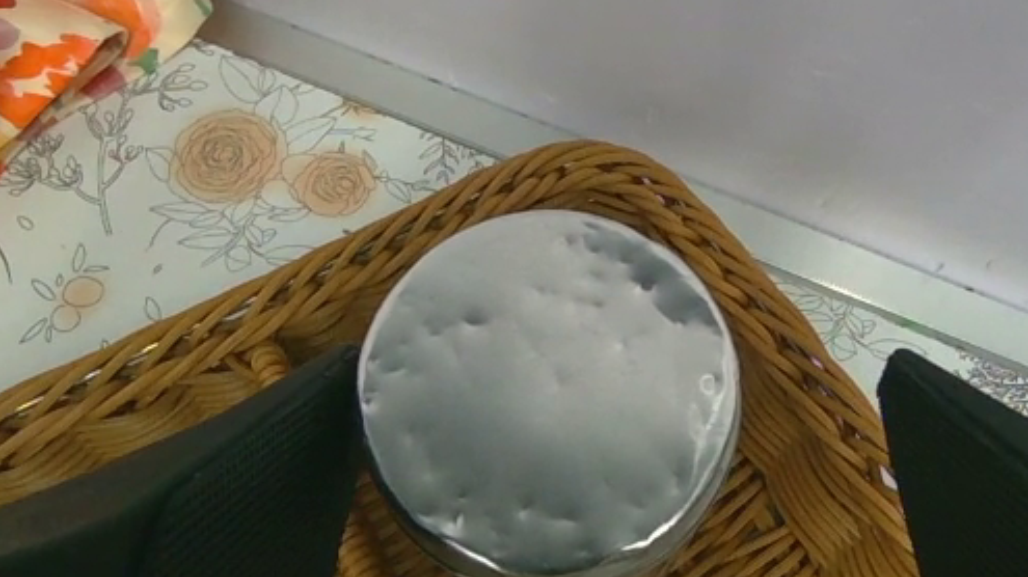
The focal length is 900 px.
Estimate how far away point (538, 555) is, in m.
0.118
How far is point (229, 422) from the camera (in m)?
0.109
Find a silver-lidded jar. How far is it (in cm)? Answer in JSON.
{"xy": [549, 387], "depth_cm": 12.7}
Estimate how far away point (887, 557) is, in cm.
22.5
